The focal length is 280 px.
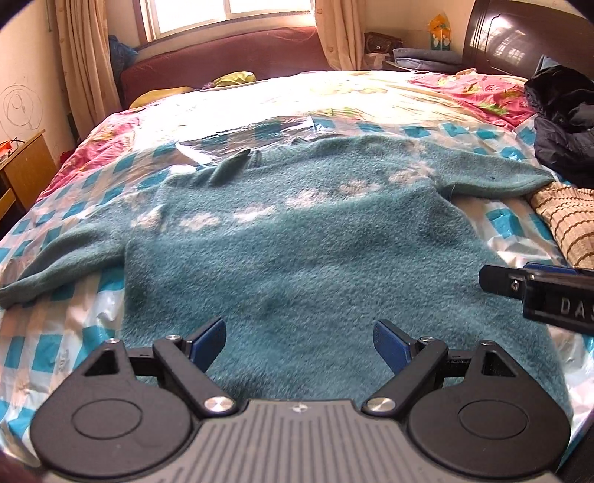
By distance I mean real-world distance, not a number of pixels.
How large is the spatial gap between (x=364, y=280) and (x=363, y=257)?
3.0cm

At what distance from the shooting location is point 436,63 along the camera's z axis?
111.9cm

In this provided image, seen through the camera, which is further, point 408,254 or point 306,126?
point 306,126

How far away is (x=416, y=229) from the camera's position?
0.998ft

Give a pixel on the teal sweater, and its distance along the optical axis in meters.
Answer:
(297, 253), 0.297 meters

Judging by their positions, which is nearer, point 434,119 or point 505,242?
point 505,242

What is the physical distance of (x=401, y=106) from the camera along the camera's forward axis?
67.5 centimetres

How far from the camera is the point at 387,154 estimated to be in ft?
1.343

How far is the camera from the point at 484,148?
1.553 feet

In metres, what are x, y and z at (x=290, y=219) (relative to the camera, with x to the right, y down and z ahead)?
(-0.012, -0.047, 0.333)

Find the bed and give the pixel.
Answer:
[56, 334]

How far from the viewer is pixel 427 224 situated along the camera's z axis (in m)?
0.303

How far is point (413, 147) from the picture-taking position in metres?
0.427

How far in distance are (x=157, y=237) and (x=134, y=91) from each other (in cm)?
212.5

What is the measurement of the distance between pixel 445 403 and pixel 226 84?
189.0cm

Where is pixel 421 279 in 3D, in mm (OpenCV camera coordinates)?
(122, 22, 259)

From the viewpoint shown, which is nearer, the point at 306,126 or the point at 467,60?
the point at 306,126

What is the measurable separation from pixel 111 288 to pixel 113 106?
2155 mm

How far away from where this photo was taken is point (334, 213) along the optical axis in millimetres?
328
